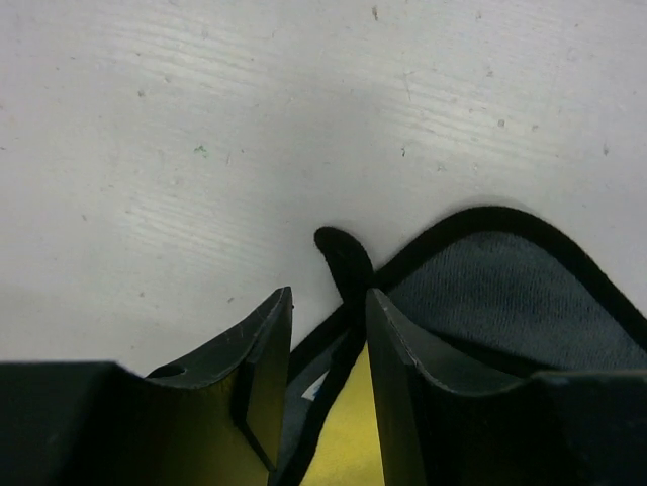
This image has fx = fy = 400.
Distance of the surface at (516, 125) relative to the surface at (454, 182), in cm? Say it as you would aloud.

Three centimetres.

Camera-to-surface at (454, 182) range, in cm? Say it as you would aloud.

Seventeen centimetres.

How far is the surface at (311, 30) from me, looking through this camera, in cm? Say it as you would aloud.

Fifteen centimetres.

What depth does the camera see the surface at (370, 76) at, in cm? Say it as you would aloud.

Sixteen centimetres.

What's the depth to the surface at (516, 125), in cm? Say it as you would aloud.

Sixteen centimetres.

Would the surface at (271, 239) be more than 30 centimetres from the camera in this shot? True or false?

False.

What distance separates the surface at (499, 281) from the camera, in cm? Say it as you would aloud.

Eighteen centimetres.

